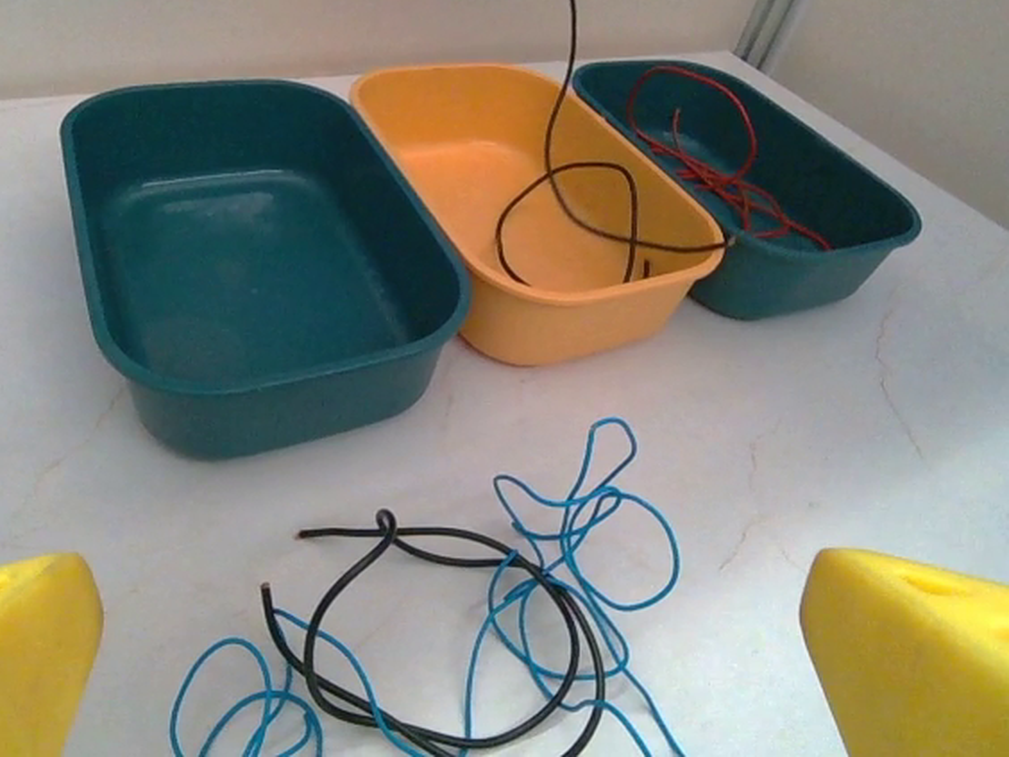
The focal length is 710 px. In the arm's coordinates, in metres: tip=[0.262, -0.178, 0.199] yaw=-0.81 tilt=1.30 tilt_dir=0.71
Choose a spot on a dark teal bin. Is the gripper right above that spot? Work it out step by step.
Dark teal bin: at (276, 287)
Where the gripper would land: below the picture
Gap right in the picture ≈ -0.065 m
Gap up in the picture ≈ 0.264 m
Picture right, in the arm's axes = (cos(yaw), sin(yaw)) = (cos(-0.81), sin(-0.81)) = (0.689, -0.724)
Picture up, in the arm's axes = (-sin(yaw), cos(yaw)) = (0.724, 0.689)
Move = gap right · picture right + gap up · picture up = -0.065 · (0.689, -0.724) + 0.264 · (0.724, 0.689) = (0.146, 0.229) m
Target = tip + move = (0.262, -0.178) + (0.146, 0.229) = (0.408, 0.051) m
Distance to move = √(0.146² + 0.229²) = 0.272 m
Lined up (within 0.02 m)? 0.272 ≥ 0.02, so no
